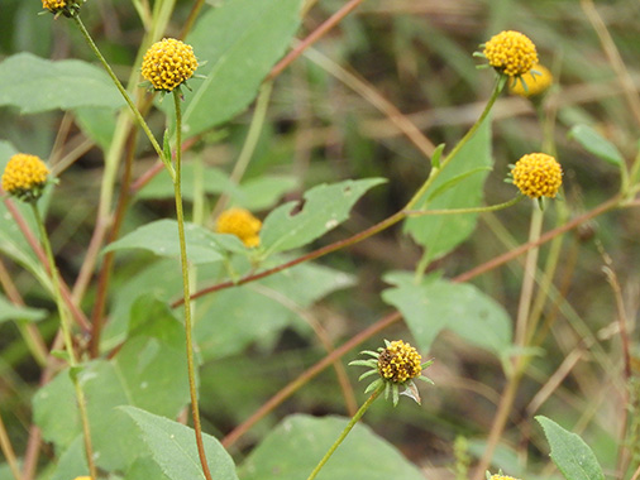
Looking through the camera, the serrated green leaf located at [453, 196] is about 0.365 m away.
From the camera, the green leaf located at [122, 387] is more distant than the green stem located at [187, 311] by 0.065 m.
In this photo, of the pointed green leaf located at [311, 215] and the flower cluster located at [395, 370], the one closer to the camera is the flower cluster.
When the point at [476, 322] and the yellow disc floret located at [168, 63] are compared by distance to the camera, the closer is the yellow disc floret located at [168, 63].
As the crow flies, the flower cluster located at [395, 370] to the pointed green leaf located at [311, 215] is 0.075 m.
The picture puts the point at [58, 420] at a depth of 0.335 m.
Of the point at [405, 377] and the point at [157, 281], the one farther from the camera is the point at [157, 281].
